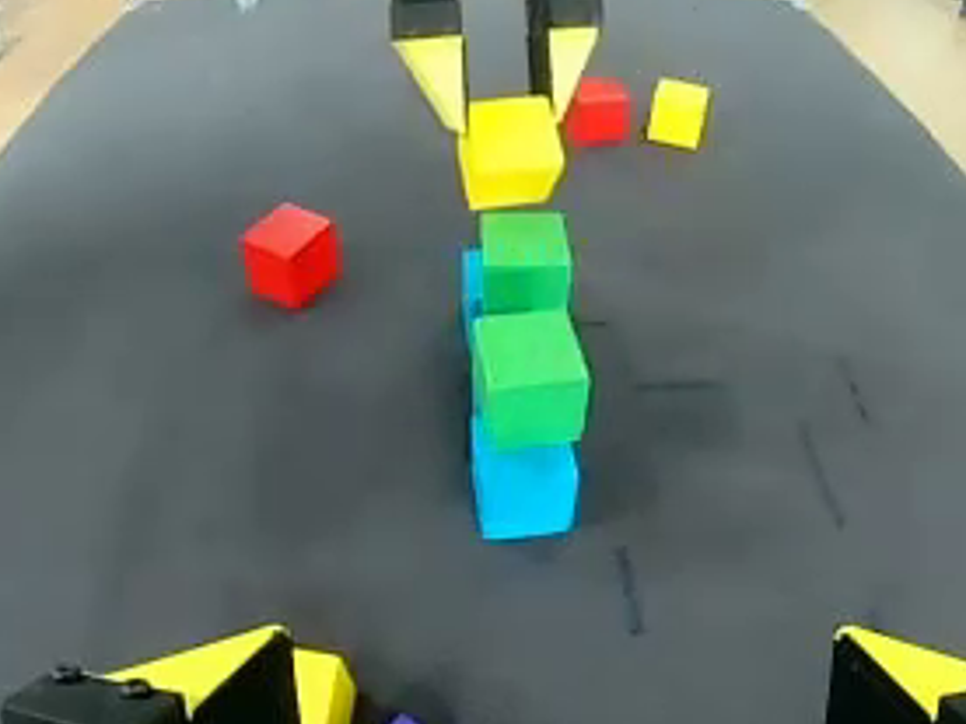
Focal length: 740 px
**Question:** is a 0.02 metres opening between the fingers wide enough for the green cube located at <533, 379>? True or false?
**Answer:** False

**Question:** Say whether the yellow cube located at <509, 152> appears up or down from the green cube located at <533, 379> in the image.
**Answer:** Up

**Question:** From the camera's view, to reach the green cube located at <533, 379>, which way must the red cube located at <292, 250> travel horizontally?
**Answer:** Right

**Question:** Taking the red cube located at <292, 250> as the reference point, is the yellow cube located at <509, 152> to the right or to the left in the picture?
**Answer:** Right

**Question:** Up or down: where is the green cube located at <533, 379> in the image relative to the red cube located at <292, 250>?
**Answer:** Down

